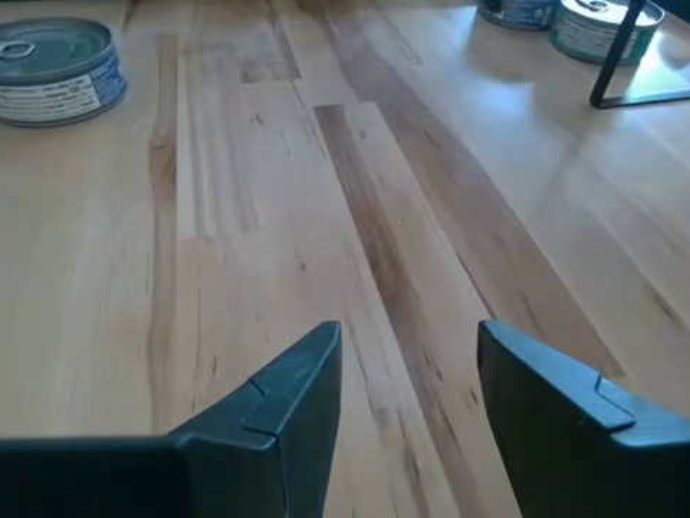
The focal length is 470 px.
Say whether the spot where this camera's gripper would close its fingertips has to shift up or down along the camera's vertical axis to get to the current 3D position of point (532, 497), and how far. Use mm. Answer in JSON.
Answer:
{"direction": "down", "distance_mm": 22}

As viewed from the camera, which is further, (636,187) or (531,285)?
(636,187)

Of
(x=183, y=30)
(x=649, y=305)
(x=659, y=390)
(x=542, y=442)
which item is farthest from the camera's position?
(x=183, y=30)

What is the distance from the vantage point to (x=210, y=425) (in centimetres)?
6.2

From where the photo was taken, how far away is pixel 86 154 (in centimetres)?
27.8

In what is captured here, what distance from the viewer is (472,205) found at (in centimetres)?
25.5

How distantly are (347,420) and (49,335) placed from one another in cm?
12.4

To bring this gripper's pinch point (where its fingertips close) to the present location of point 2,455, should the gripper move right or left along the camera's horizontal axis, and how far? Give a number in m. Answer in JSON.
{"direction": "left", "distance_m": 0.043}

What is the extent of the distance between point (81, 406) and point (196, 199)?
117 millimetres

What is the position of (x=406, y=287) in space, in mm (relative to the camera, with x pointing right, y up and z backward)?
(28, -13, -215)

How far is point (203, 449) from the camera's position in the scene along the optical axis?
0.128ft

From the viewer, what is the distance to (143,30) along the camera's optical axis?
0.395m

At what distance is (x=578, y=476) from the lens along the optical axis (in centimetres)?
6.3

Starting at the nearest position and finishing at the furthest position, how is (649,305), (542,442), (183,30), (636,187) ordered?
(542,442), (649,305), (636,187), (183,30)

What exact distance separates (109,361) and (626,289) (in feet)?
0.750

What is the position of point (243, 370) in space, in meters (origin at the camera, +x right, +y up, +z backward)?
(-0.039, -0.043, -0.185)

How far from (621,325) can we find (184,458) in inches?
8.43

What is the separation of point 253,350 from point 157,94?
0.725 ft

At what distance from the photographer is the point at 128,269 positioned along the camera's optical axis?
0.219 metres

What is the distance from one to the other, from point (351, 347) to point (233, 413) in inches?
5.09

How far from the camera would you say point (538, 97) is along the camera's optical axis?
1.118 ft

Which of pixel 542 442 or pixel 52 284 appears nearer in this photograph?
pixel 542 442

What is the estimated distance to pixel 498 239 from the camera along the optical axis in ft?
0.777

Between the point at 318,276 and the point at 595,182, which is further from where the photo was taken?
the point at 595,182

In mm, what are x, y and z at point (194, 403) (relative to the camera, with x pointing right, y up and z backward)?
(-55, -53, -175)

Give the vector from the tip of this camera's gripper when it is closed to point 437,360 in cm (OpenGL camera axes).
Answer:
(2.1, -2.2, -8.0)

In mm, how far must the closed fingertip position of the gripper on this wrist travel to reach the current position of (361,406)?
77
